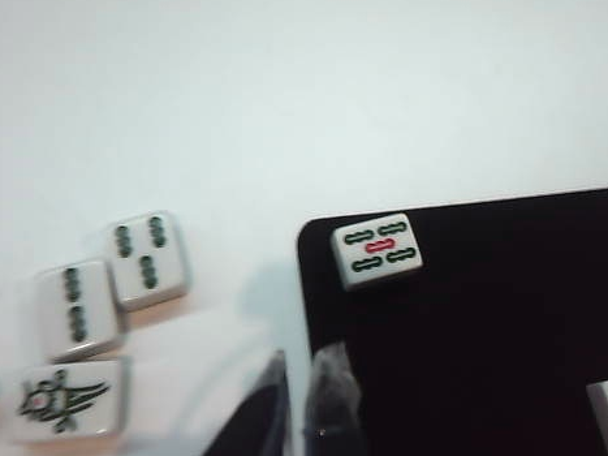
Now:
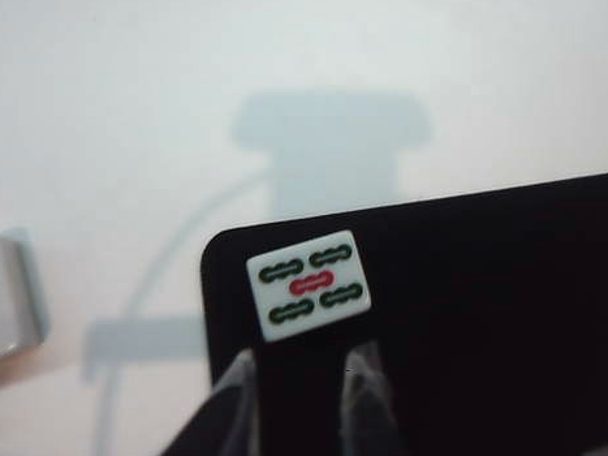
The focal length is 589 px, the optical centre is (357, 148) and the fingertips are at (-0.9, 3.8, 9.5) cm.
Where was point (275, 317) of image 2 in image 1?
[355, 267]
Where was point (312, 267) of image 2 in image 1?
[380, 236]
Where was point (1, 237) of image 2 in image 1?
[167, 214]
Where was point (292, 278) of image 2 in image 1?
[366, 242]
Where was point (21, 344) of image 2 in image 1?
[183, 281]
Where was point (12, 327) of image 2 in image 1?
[178, 270]
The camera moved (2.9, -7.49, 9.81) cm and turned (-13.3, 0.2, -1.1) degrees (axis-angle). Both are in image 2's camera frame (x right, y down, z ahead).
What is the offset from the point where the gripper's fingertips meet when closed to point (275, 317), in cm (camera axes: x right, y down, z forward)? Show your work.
Match in image 1: (355, 267)
Lens distortion: small
With the camera's turn undone = (355, 267) rotated by (13.3, -0.2, 1.1) degrees = (352, 129)
Parallax in y = 129 − 317 = -188 px
Pixels from centre = 129 − 148 = -19 px
Depth = (focal length × move down − pixels from centre × move ahead) ÷ parallax = (589 × (-7.49) − (-19) × 9.81) ÷ (-188) = (-4411.61 − (-186.39)) ÷ (-188) = -4225.22 ÷ (-188) = 22.5 cm
Right of the camera = (x − centre x) × depth ÷ focal length = (275 − 357) × 22.5 ÷ 589 = -3.1 cm
Down from the camera = (y − centre y) × depth ÷ focal length = (317 − 148) × 22.5 ÷ 589 = 6.5 cm
From the fingertips = (right, down, depth) − fingertips = (-3.1, 6.5, 22.5) − (-0.9, 3.8, 9.5) = (-2.2, 2.7, 13.0) cm
Between the fingers? no
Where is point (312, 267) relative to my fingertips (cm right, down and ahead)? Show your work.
Match in image 1: (380, 236)
Lens distortion: small
With the camera's turn undone = (380, 236) rotated by (13.3, -0.2, 1.1) degrees = (377, 99)
Parallax in y = 99 − 267 = -168 px
Pixels from centre = 99 − 148 = -49 px
Depth = (focal length × move down − pixels from centre × move ahead) ÷ parallax = (589 × (-7.49) − (-49) × 9.81) ÷ (-168) = (-4411.61 − (-480.69)) ÷ (-168) = -3930.92 ÷ (-168) = 23.4 cm
Right of the camera = (x − centre x) × depth ÷ focal length = (312 − 357) × 23.4 ÷ 589 = -1.8 cm
Down from the camera = (y − centre y) × depth ÷ focal length = (267 − 148) × 23.4 ÷ 589 = 4.7 cm
From the fingertips = (right, down, depth) − fingertips = (-1.8, 4.7, 23.4) − (-0.9, 3.8, 9.5) = (-0.9, 0.9, 13.9) cm
Between the fingers? no
